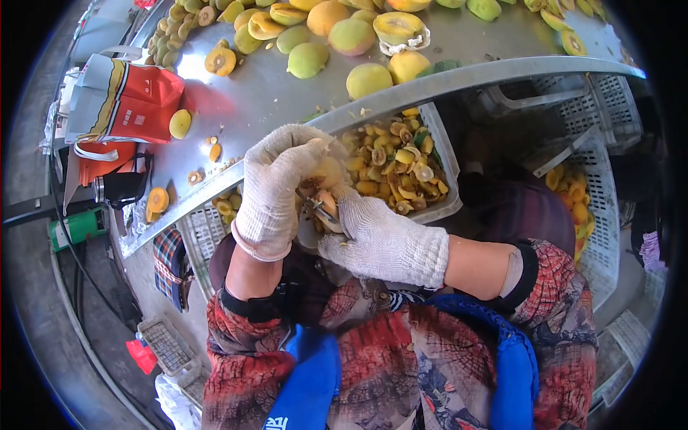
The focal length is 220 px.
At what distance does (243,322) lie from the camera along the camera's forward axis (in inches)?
7.80

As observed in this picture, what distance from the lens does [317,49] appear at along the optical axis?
0.24 meters

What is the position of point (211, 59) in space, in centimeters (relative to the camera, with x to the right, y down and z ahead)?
(-23.6, -28.5, 27.8)

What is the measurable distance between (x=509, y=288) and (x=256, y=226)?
223 mm

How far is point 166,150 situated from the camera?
40.7cm

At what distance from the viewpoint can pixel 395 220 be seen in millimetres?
185

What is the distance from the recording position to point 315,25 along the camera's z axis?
0.24 meters

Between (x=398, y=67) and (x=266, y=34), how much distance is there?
218 millimetres

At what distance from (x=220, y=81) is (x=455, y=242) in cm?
47.6

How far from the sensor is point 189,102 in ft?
1.21

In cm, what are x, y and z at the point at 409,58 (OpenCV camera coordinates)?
(8.8, -19.3, 21.3)

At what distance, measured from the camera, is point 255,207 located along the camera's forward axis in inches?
6.27

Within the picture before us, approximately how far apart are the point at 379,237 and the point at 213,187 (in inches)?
10.38

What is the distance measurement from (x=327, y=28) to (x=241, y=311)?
15.30 inches

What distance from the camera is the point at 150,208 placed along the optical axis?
1.275 ft

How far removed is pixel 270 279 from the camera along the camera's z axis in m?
0.21

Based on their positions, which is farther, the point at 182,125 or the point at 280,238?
the point at 182,125

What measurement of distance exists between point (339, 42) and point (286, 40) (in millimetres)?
100

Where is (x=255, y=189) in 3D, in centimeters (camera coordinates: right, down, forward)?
(-6.2, -1.8, 15.6)

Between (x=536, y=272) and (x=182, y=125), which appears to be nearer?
(x=536, y=272)
